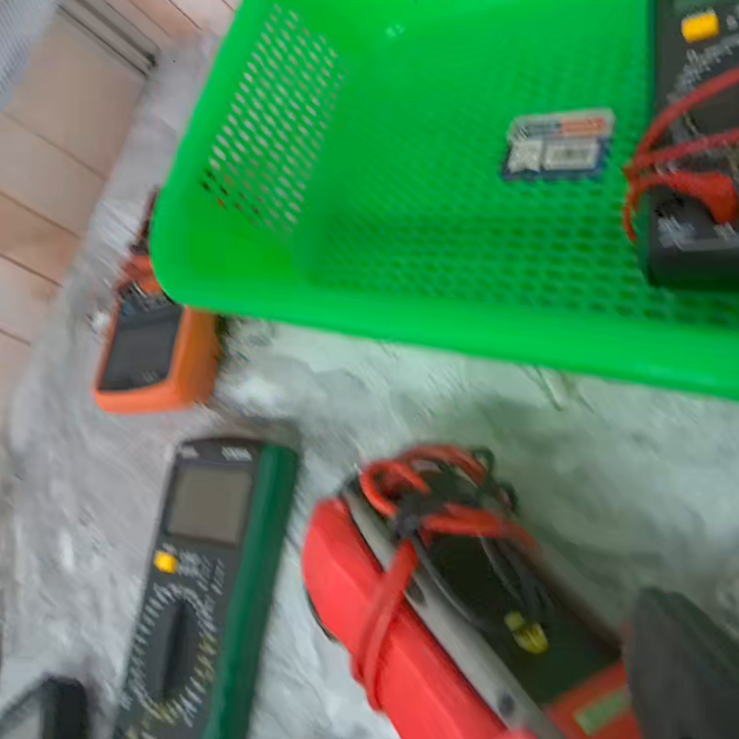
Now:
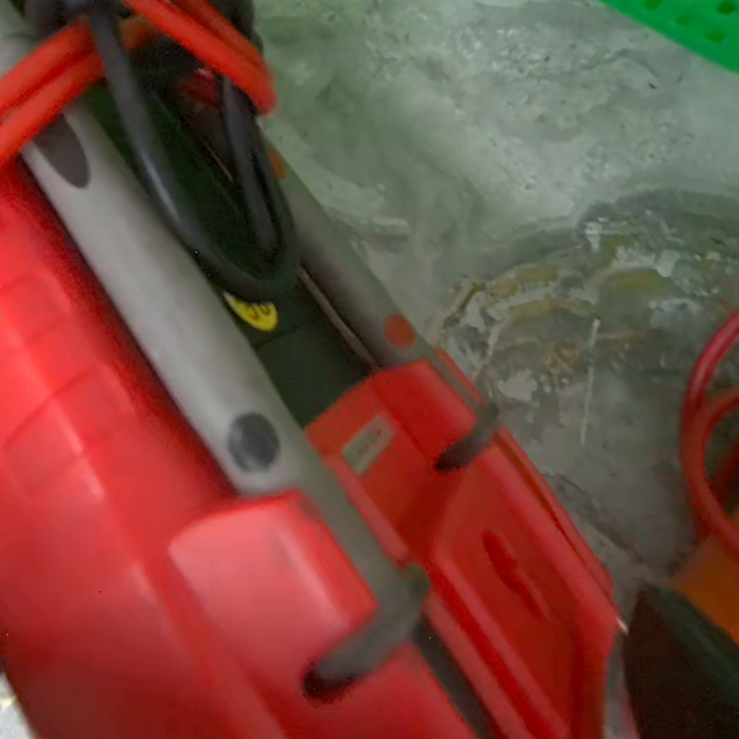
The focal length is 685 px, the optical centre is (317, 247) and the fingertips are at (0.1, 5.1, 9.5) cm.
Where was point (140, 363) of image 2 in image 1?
[462, 678]
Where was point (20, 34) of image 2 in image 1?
[392, 546]
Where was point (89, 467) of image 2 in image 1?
[457, 730]
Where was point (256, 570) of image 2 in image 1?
out of view
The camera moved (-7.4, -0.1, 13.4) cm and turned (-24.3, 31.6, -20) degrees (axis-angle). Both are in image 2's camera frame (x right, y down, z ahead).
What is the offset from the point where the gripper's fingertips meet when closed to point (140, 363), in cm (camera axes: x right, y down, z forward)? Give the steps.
Same point in image 1: (462, 678)
Lens distortion: small, but non-square pixels can throw off triangulation
Estimated depth ≈ 8.3 cm
Right of the camera = (x − centre x) × depth ÷ focal length = (140 − 317) × 8.3 ÷ 685 = -2.1 cm
Down from the camera = (y − centre y) × depth ÷ focal length = (363 − 247) × 8.3 ÷ 685 = 1.4 cm
From the fingertips = (right, down, depth) − fingertips = (-2.1, 1.4, 8.3) − (0.1, 5.1, 9.5) = (-2.2, -3.7, -1.2) cm
Between the fingers? no
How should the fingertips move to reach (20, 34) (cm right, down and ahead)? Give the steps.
Same point in image 1: (392, 546)
Lens distortion: small, but non-square pixels can throw off triangulation
Estimated depth ≈ 9.1 cm
Right of the camera ≈ -3.9 cm
Down from the camera ≈ -2.6 cm
From the fingertips = (right, down, depth) − fingertips = (-3.9, -2.6, 9.1) − (0.1, 5.1, 9.5) = (-4.0, -7.7, -0.4) cm
Between the fingers? no
